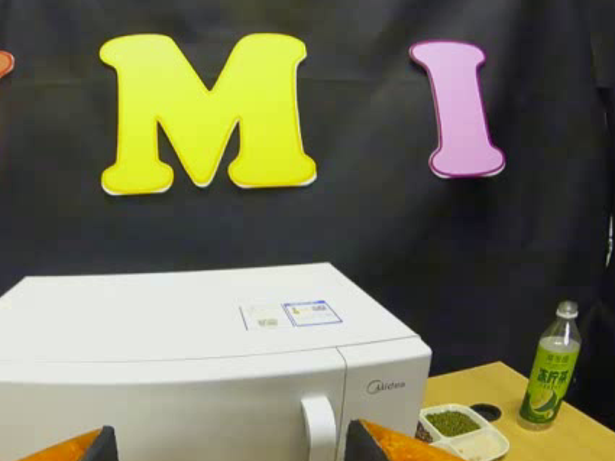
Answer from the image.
The camera is separated from the white microwave located at <171, 402> by 27.9 cm.
The camera is separated from the green-labelled bottle located at <549, 385> by 49.1 cm.
The camera is separated from point <398, 156> by 77.9 cm.
The camera is separated from point <86, 353> by 29.1 cm.
The camera is separated from point <583, 54> by 78.6 cm.
The camera is separated from point <508, 101> by 82.2 cm.
